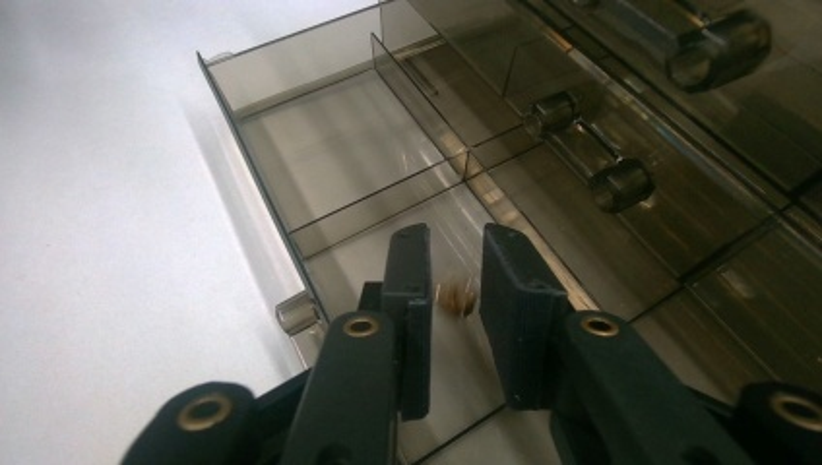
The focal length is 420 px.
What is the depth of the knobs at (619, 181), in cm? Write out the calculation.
Actual size ≈ 1.1 cm
Opposite edges: (611, 164), (632, 206)
Size in pixels = √((632 − 611)² + (206 − 164)²) = 47 px
Distance = focal length × actual size / size in pixels = 420 × 1.1 / 47 = 9.8 cm
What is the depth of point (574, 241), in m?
0.140
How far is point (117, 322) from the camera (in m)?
0.132
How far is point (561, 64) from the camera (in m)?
0.103
